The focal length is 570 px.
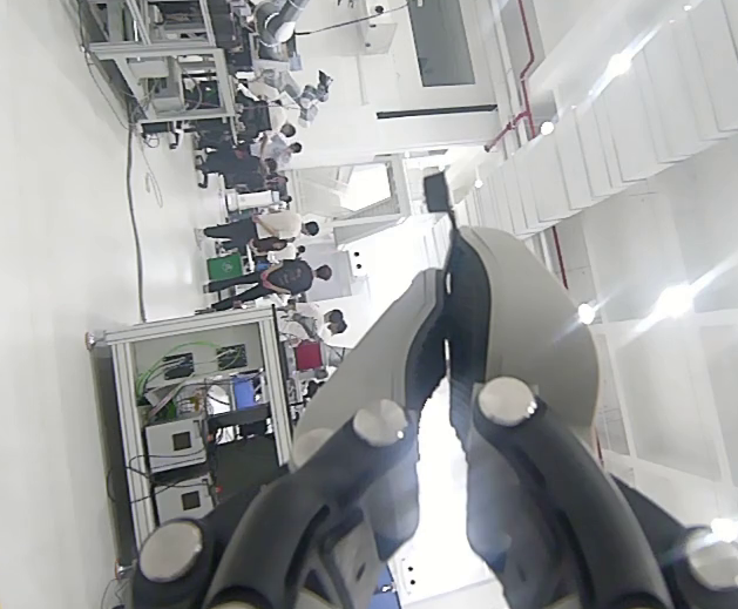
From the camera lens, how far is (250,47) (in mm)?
3872

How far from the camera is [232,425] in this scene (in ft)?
10.688

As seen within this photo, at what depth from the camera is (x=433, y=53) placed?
609.1 centimetres

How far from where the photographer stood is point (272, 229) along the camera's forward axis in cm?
559.1

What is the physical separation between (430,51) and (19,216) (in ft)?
16.217

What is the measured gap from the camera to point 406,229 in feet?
21.729

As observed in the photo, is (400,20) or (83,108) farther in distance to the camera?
(400,20)

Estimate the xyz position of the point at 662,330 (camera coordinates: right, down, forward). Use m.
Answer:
(2.543, 0.223, 4.564)

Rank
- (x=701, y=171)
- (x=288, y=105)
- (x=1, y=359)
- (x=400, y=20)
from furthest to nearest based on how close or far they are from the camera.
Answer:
(x=400, y=20) → (x=288, y=105) → (x=701, y=171) → (x=1, y=359)

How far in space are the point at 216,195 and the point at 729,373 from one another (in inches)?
195.92

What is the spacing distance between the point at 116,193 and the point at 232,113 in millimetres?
1130

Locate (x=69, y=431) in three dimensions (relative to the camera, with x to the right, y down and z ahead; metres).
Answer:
(-1.293, 0.557, 2.620)

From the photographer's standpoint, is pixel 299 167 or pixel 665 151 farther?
pixel 299 167

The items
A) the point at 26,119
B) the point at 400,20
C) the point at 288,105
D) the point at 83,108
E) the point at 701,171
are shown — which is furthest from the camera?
the point at 400,20

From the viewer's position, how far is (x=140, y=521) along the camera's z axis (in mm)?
2967

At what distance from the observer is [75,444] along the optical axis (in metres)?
2.650

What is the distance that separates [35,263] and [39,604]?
52.09 inches

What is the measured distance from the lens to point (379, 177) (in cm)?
641.8

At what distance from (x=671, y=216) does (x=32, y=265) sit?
4.342 meters

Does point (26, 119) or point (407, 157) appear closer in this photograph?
point (26, 119)

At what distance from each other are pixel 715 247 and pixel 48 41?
14.669ft

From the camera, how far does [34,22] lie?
9.112ft

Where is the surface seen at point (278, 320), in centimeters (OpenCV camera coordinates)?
(-45.6, 8.7, 322.1)
